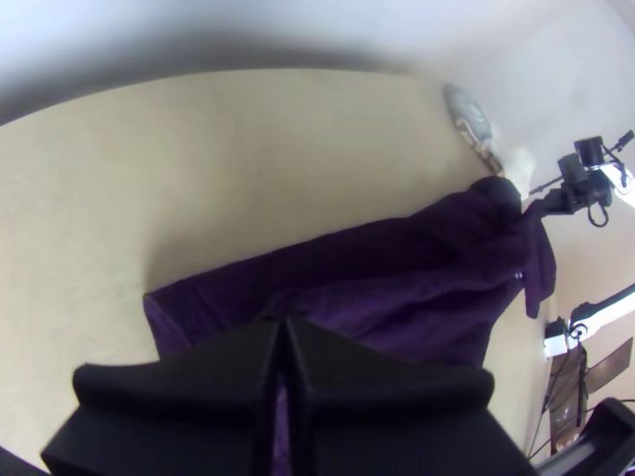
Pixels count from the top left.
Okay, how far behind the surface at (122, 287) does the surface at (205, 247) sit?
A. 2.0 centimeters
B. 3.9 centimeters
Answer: B
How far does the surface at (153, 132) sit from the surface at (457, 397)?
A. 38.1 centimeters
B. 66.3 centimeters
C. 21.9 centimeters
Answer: C
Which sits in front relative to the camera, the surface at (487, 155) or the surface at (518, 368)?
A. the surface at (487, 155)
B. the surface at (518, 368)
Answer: B
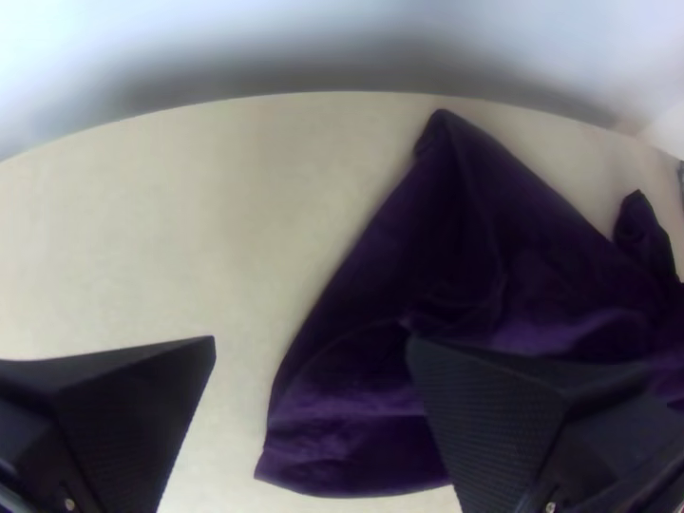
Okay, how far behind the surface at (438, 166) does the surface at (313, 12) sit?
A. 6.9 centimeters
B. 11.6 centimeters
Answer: B
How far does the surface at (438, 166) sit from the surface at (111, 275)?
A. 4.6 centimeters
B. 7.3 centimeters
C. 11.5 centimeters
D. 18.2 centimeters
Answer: D
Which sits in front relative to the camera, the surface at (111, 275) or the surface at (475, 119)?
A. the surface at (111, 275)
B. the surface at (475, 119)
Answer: A
